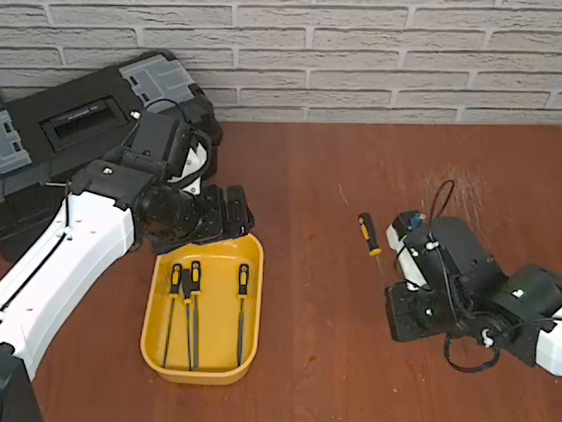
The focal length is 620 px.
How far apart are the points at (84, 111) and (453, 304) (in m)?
0.665
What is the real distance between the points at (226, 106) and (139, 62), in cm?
22.3
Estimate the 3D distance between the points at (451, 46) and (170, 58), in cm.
50.7
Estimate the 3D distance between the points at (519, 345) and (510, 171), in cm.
66.1
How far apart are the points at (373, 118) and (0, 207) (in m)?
0.712
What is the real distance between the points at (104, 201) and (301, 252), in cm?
51.7
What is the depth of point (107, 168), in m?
0.622
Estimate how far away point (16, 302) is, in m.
0.486
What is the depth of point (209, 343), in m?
0.946
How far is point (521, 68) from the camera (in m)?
1.165
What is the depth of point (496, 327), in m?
0.563
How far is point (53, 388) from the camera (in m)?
0.904
